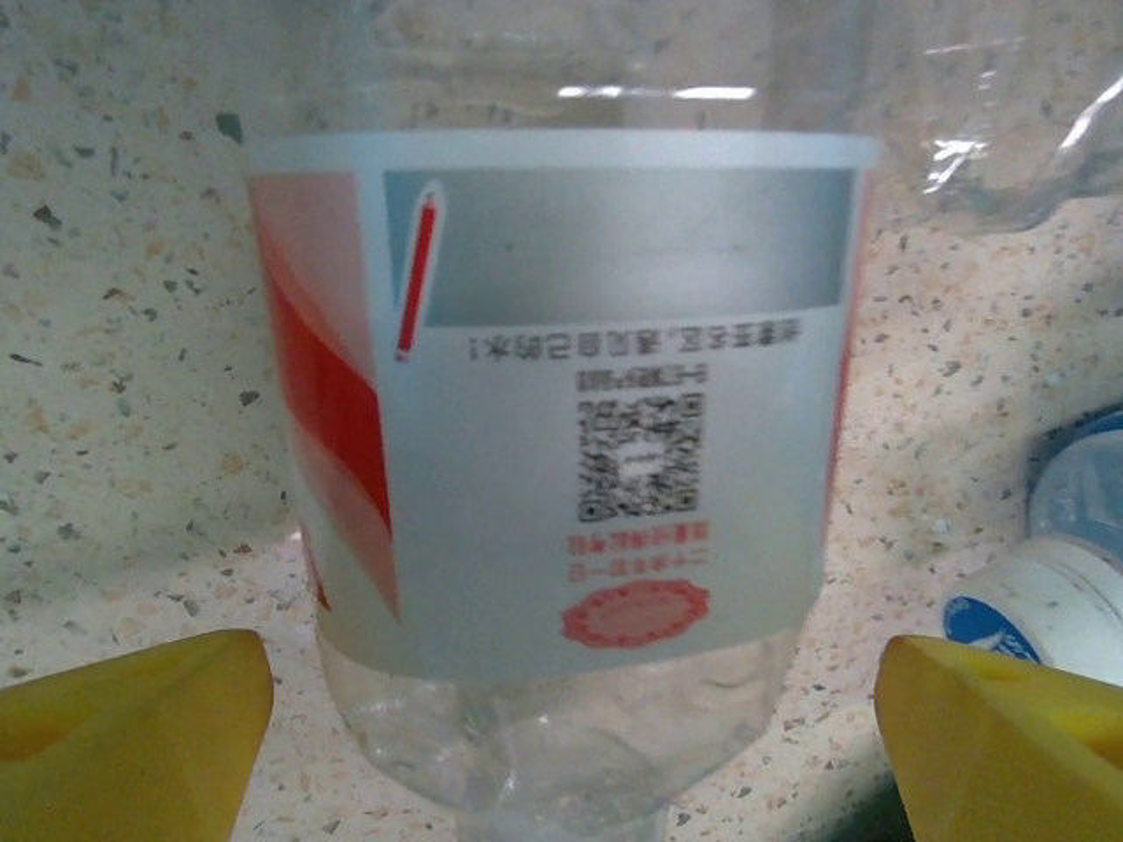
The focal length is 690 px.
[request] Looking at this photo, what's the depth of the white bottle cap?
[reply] Roughly 4.6 inches.
